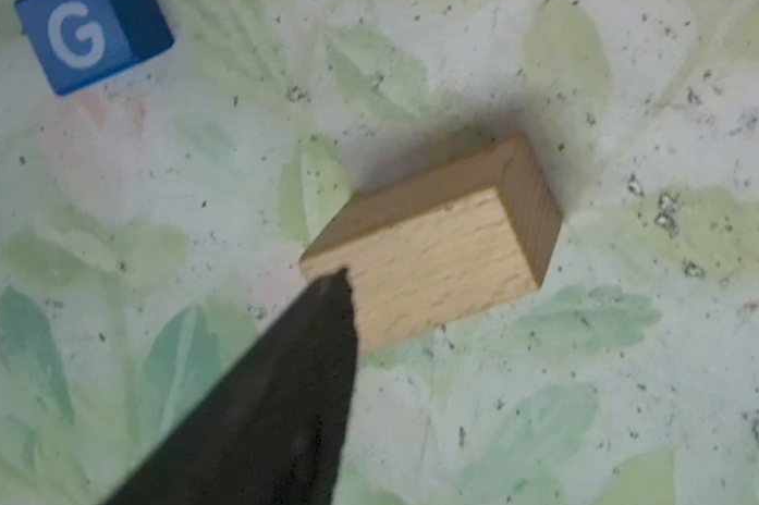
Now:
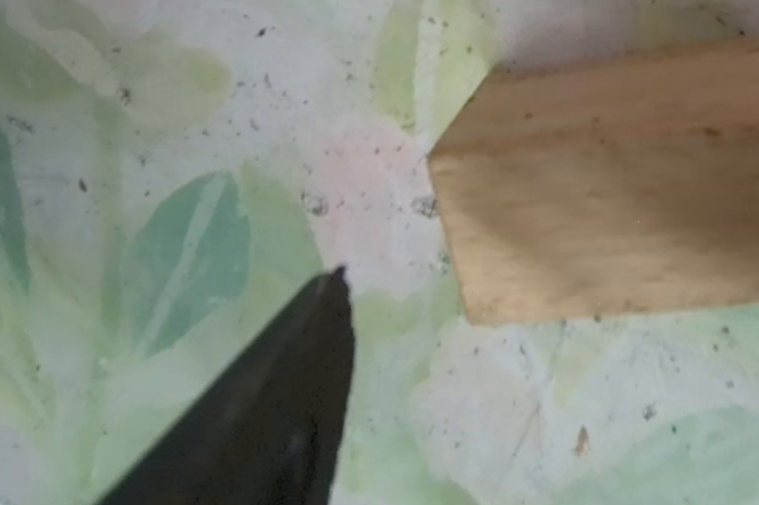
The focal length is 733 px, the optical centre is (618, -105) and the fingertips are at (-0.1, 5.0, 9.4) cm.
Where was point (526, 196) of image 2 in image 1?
[387, 261]
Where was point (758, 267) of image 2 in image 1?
[531, 268]
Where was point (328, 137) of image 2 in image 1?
[258, 264]
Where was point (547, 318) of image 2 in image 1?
[419, 347]
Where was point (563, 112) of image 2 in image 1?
[399, 205]
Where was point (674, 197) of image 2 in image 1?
[471, 238]
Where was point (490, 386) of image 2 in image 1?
[395, 413]
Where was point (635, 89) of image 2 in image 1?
[438, 183]
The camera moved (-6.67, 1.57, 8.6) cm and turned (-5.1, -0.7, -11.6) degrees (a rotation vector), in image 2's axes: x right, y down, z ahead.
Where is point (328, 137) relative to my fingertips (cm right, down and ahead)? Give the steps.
Same point in image 1: (258, 264)
Lens distortion: small
Corrected for the turn = (258, 264) rotated by (5.1, 0.7, 11.6) degrees = (224, 110)
Parallax in x = 224 - 328 = -104 px
Pixels from centre = 224 - 618 = -394 px
Depth = (focal length * move right - pixels from centre * move ahead) / parallax = (733 * (-6.67) - (-394) * 8.6) / (-104) = (-4889.11 - (-3388.4)) / (-104) = -1500.71 / (-104) = 14.4 cm
Right of the camera ~ -5.7 cm
Down from the camera ~ 4.4 cm
Offset = (right, down, depth) - fingertips = (-5.7, 4.4, 14.4) - (-0.1, 5.0, 9.4) = (-5.6, -0.6, 5.0) cm
Between the fingers? no
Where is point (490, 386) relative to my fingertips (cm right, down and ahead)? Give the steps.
Same point in image 1: (395, 413)
Lens distortion: small
Corrected for the turn = (395, 413) rotated by (5.1, 0.7, 11.6) degrees = (329, 269)
Parallax in x = 329 - 490 = -161 px
Pixels from centre = 329 - 618 = -289 px
Depth = (focal length * move right - pixels from centre * move ahead) / parallax = (733 * (-6.67) - (-289) * 8.6) / (-161) = (-4889.11 - (-2485.4)) / (-161) = -2403.71 / (-161) = 14.9 cm
Right of the camera ~ -2.6 cm
Down from the camera ~ 9.3 cm
Offset = (right, down, depth) - fingertips = (-2.6, 9.3, 14.9) - (-0.1, 5.0, 9.4) = (-2.5, 4.3, 5.5) cm
Between the fingers? no
